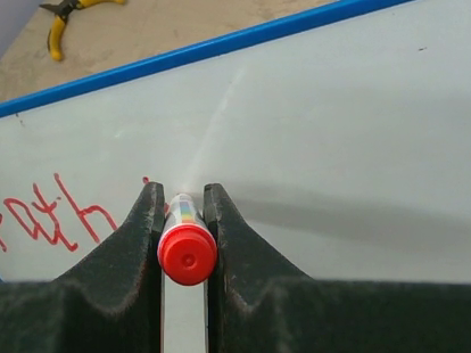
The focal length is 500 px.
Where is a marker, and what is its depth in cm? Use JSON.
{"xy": [187, 243], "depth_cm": 9.7}
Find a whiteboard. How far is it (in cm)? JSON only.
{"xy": [404, 122], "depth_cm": 17.1}
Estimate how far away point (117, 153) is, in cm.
21.3
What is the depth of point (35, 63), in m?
0.628
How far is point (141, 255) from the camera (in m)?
0.093
